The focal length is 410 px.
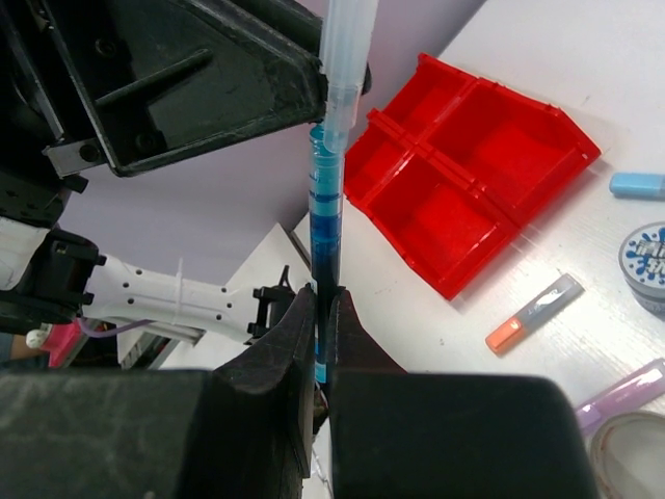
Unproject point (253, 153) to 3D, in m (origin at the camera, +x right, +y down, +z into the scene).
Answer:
(-0.159, -0.167, 0.732)

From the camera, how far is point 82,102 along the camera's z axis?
12.7 cm

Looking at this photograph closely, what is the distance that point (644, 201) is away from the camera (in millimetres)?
426

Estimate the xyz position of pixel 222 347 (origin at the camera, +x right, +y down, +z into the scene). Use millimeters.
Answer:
(-231, 197, 792)

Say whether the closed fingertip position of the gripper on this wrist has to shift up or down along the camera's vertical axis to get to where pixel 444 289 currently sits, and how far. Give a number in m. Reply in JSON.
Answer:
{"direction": "down", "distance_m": 0.033}

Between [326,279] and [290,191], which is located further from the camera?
[290,191]

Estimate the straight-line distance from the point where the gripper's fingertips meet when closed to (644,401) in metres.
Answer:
0.366

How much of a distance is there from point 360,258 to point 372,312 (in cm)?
9.9

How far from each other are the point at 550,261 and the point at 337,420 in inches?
19.47

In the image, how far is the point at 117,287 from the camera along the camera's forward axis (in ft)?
1.487

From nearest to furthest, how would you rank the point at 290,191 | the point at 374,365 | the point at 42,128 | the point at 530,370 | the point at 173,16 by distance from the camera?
the point at 374,365 < the point at 173,16 < the point at 42,128 < the point at 530,370 < the point at 290,191

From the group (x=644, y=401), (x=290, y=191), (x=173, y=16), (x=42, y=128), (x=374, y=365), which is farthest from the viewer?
(x=290, y=191)

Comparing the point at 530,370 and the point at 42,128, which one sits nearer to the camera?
the point at 42,128

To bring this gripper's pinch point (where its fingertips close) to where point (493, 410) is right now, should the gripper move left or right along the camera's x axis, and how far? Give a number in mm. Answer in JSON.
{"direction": "right", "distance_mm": 18}

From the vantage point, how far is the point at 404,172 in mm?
573

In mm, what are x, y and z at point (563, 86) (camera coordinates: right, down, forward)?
(299, -215, 544)

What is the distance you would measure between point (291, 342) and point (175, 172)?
2.210ft

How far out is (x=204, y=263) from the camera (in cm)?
81.2

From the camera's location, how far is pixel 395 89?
780 millimetres

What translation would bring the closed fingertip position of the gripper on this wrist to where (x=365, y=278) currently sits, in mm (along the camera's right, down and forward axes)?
(42, 30, 487)

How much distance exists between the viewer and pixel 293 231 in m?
0.804

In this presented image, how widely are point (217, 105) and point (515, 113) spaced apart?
499mm

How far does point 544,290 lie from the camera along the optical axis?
0.447 meters

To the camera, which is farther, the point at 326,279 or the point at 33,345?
the point at 33,345

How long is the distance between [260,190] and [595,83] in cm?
55.6

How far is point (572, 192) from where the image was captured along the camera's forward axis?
1.573 feet

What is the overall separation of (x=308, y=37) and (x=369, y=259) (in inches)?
21.62
